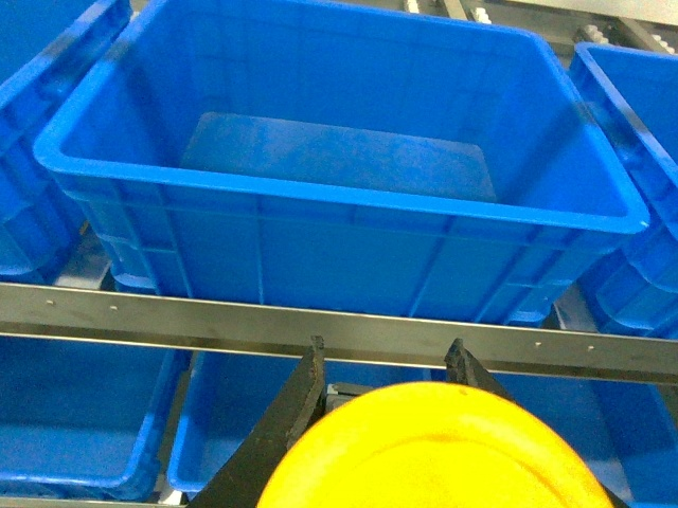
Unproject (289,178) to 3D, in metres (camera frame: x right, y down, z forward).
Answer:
(-0.071, -0.109, 0.521)

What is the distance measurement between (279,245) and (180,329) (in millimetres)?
162

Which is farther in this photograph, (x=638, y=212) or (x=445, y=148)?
(x=445, y=148)

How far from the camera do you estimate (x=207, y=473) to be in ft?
2.504

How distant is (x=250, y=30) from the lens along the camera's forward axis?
0.486 meters

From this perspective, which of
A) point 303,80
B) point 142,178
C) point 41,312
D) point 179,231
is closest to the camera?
point 142,178

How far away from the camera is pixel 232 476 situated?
0.212 feet

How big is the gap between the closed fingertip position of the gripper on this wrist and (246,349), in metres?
0.360

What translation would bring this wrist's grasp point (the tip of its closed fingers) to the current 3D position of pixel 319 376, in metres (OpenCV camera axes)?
(-0.015, 0.000, -0.012)

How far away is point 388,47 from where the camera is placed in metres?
0.498

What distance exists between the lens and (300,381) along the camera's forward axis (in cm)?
8.3

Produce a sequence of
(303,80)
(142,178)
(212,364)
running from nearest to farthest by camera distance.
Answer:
(142,178), (303,80), (212,364)

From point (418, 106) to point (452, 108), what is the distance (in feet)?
0.148

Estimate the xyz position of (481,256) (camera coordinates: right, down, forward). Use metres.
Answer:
(0.102, -0.008, 0.326)

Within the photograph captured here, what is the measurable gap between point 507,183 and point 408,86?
17.6 centimetres

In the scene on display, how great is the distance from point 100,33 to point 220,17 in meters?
0.132

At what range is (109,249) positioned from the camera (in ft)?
1.108

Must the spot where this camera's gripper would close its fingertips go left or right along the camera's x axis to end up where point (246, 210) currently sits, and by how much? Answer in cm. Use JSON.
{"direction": "left", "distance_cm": 7.7}

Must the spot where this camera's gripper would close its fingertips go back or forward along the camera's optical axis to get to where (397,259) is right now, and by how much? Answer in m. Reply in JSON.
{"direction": "forward", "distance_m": 0.227}

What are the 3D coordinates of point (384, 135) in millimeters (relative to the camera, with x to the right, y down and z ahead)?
(50, -182, 589)

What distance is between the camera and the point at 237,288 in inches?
14.35

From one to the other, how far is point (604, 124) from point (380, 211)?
29.8 cm

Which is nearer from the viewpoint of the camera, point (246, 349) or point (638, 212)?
point (638, 212)

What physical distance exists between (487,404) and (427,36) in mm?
510

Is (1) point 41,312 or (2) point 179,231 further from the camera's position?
(1) point 41,312

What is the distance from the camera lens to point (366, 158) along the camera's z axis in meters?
0.559

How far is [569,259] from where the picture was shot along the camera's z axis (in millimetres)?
330
